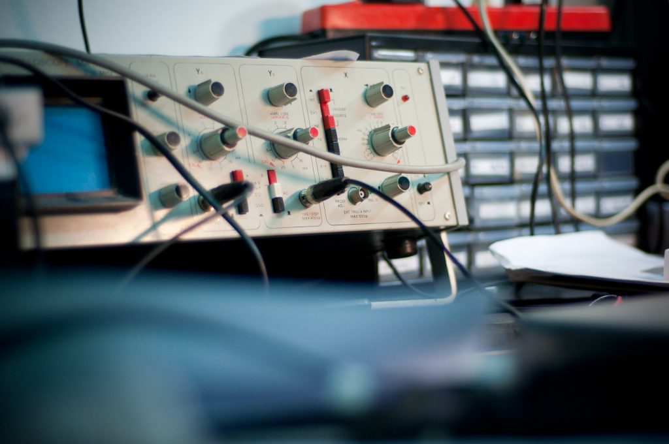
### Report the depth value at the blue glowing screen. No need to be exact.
21 in.

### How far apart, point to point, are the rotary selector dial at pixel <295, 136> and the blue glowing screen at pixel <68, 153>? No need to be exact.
6 in.

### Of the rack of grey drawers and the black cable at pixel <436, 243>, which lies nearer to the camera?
The black cable.

